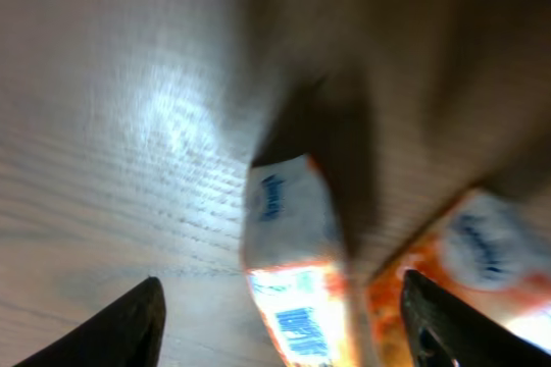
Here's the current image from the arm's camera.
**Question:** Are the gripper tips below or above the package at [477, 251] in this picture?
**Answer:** The gripper tips appear below the package at [477, 251] in the picture.

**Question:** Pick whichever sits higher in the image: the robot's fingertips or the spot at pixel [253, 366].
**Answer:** In the image, the robot's fingertips appear higher than the spot at pixel [253, 366].

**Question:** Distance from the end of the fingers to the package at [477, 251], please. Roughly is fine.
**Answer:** I estimate 8 cm.

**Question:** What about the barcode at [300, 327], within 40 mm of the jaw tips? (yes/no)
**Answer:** yes

